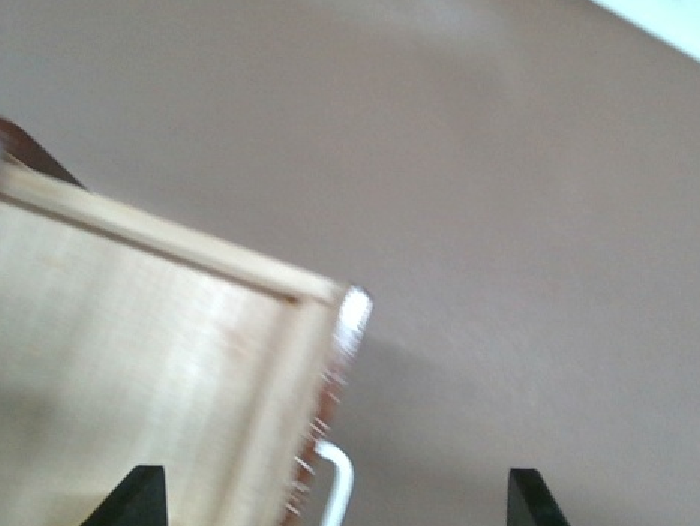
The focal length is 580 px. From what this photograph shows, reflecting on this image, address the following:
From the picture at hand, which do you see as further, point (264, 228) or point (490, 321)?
point (490, 321)

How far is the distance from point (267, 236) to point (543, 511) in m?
0.351

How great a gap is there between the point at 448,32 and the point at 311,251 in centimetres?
22.6

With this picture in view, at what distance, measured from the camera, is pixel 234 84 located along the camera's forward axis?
1.494 ft

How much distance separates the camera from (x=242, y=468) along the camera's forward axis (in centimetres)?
28.6

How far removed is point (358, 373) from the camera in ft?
1.487

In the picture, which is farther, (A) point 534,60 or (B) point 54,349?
(A) point 534,60

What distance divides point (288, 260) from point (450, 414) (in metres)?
0.180

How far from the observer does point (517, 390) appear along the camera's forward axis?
0.481 meters

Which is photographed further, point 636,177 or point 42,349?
point 636,177

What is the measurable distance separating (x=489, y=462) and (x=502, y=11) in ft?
1.282

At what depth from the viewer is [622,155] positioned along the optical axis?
52.8 cm

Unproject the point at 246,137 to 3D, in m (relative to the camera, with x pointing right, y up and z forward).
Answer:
(-0.079, 0.097, 0.453)

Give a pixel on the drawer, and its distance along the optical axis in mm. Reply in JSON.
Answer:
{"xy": [101, 363], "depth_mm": 302}

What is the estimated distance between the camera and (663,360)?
1.690 feet

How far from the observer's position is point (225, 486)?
0.981 ft

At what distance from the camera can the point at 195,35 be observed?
45.2 cm

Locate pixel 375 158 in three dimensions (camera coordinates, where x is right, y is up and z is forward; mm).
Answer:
(21, 85, 475)
